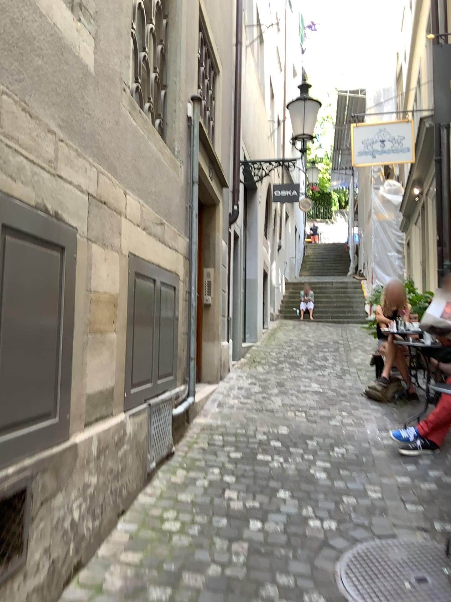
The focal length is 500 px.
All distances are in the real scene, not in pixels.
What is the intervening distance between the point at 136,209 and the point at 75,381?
3.88 ft

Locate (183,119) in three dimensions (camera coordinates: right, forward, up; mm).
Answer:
(-366, 4227, 1518)

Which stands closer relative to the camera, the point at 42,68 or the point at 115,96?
the point at 42,68

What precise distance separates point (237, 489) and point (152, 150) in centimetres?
218

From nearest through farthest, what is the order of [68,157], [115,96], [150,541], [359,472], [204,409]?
[68,157] → [150,541] → [115,96] → [359,472] → [204,409]

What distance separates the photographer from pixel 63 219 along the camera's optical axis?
1.98m

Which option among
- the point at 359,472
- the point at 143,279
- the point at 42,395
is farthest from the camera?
the point at 359,472

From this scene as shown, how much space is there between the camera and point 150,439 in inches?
121

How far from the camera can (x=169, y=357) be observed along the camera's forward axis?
364cm

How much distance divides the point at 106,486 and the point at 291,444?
70.3 inches

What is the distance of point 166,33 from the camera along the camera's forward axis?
3.92 meters

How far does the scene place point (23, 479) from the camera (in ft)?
5.50

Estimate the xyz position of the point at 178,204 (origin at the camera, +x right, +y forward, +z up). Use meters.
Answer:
(-0.37, 3.89, 0.74)

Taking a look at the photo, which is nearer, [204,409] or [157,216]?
[157,216]

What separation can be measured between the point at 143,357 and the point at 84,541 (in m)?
1.14

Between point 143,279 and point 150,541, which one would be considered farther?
point 143,279

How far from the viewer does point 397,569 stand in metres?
2.25

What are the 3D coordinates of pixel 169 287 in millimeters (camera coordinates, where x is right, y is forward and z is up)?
(-421, 3666, 91)

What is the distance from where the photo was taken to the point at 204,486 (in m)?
2.99

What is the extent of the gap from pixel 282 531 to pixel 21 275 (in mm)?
1803

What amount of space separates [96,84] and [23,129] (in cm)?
76

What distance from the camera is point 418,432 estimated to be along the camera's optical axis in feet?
12.0

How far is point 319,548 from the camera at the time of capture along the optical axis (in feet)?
7.88
